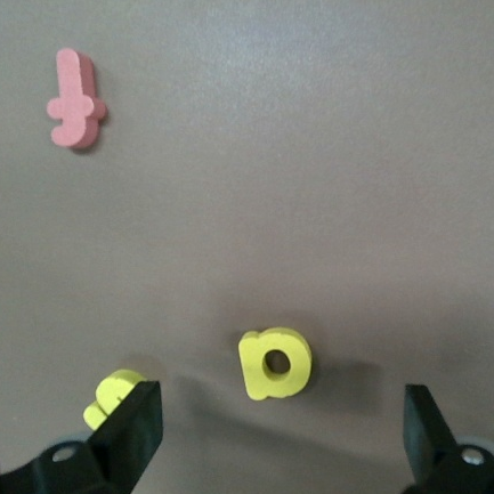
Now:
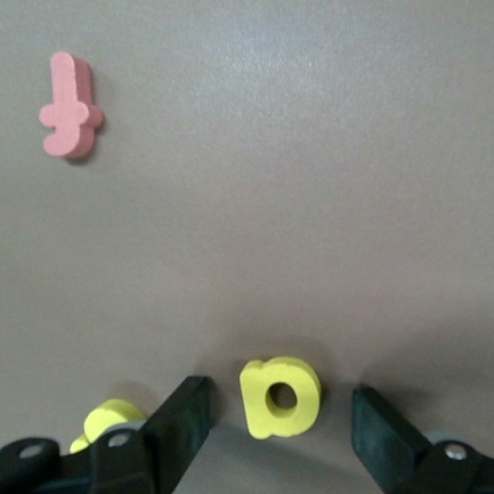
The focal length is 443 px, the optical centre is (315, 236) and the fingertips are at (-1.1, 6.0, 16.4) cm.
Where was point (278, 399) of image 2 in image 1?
[273, 365]
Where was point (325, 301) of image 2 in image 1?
[316, 277]
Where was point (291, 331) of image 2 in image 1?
[285, 304]
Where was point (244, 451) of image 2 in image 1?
[244, 412]
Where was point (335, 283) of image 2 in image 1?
[325, 261]
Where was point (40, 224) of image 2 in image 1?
[48, 209]
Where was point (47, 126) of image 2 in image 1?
[54, 118]
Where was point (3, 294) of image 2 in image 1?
[13, 276]
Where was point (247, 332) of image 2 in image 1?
[244, 306]
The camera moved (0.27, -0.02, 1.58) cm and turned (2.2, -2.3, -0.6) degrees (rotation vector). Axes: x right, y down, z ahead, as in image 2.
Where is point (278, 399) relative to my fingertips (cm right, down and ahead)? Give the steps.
Same point in image 1: (273, 365)
Lens distortion: small
Without the rotation = (273, 365) rotated by (-2.2, 2.3, 0.6) degrees = (289, 383)
Shift in y = 383 − 399 = -16 px
Pixels from centre = 383 − 236 = 147 px
Depth = (focal length × move down − pixels from centre × move ahead) ÷ shift = (443 × (-0.02) − 147 × 1.58) ÷ (-16) = (-8.86 − 232.26) ÷ (-16) = -241.12 ÷ (-16) = 15.1 cm
Right of the camera = (x − centre x) × depth ÷ focal length = (278 − 315) × 15.1 ÷ 443 = -1.3 cm
Down from the camera = (y − centre y) × depth ÷ focal length = (399 − 236) × 15.1 ÷ 443 = 5.6 cm
Offset = (right, down, depth) − fingertips = (-1.3, 5.6, 15.1) − (-1.1, 6.0, 16.4) = (-0.2, -0.4, -1.3) cm
Between the fingers? yes
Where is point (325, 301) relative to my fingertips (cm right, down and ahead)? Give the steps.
Same point in image 1: (316, 277)
Lens distortion: small
Without the rotation = (316, 277) rotated by (-2.2, 2.3, 0.6) degrees = (333, 294)
Shift in x = 333 − 325 = 8 px, too small to triangulate
Depth ≈ 14.6 cm
Right of the camera = (x − centre x) × depth ÷ focal length = (325 − 315) × 14.6 ÷ 443 = 0.3 cm
Down from the camera = (y − centre y) × depth ÷ focal length = (301 − 236) × 14.6 ÷ 443 = 2.1 cm
Offset = (right, down, depth) − fingertips = (0.3, 2.1, 14.6) − (-1.1, 6.0, 16.4) = (1.4, -3.9, -1.8) cm
Between the fingers? no
